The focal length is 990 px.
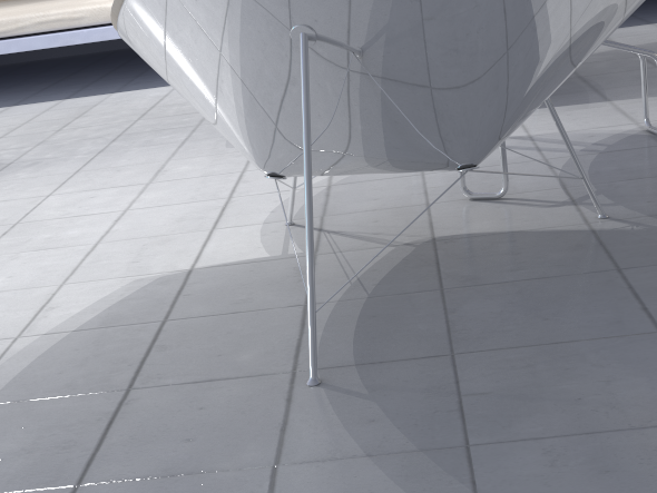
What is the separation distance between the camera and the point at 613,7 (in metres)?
1.41

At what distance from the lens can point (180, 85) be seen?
1607 millimetres

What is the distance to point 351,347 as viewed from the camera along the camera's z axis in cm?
148

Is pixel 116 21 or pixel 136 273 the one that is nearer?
pixel 116 21

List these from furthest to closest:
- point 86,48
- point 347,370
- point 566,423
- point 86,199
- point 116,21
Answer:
point 86,48 → point 86,199 → point 116,21 → point 347,370 → point 566,423

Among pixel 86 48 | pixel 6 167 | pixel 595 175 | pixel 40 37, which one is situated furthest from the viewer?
pixel 86 48

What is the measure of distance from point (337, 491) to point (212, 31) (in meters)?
0.69

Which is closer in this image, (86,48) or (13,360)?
(13,360)

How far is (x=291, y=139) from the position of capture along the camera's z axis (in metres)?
1.56

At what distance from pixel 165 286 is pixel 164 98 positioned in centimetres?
232

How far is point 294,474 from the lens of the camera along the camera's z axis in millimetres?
1174

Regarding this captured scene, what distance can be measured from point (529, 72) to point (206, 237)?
0.92 meters

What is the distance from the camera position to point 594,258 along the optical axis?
5.52 ft

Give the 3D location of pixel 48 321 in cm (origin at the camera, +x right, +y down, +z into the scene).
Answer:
(-50, 13, 177)

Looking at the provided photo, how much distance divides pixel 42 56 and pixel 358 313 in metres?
5.21

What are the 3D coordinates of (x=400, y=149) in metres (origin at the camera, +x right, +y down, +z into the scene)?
(0.11, -0.15, 1.52)

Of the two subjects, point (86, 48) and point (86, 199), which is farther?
point (86, 48)

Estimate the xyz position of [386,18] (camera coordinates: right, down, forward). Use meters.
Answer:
(0.08, -0.31, 1.33)

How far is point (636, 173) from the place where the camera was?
2.12 meters

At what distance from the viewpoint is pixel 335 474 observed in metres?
1.16

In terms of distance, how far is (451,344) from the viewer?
4.74 feet

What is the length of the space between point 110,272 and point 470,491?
1093 mm

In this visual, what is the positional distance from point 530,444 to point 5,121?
335 cm
